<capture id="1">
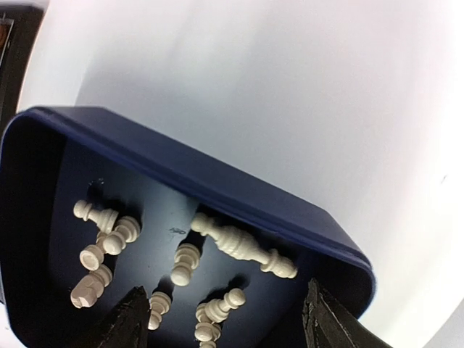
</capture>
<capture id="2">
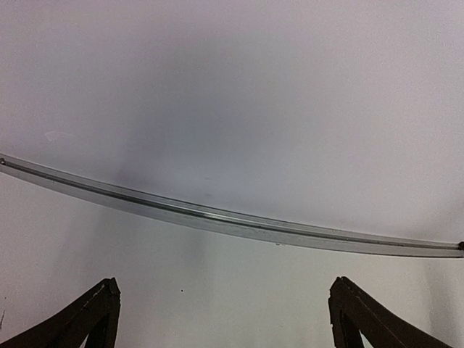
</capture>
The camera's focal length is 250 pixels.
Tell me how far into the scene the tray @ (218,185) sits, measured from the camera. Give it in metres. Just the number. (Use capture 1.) 0.093
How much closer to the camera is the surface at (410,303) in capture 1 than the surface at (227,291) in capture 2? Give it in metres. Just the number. 0.111
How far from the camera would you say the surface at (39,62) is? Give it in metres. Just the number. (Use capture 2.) 0.192
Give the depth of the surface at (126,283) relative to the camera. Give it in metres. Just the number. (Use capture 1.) 0.158
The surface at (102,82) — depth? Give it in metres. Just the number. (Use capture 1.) 0.130
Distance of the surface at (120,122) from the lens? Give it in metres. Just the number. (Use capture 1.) 0.115
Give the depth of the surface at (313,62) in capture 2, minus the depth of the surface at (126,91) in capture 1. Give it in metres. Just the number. 0.059
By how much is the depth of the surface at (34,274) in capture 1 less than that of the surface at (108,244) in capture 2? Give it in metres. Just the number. 0.119
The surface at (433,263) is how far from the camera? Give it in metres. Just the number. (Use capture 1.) 0.148
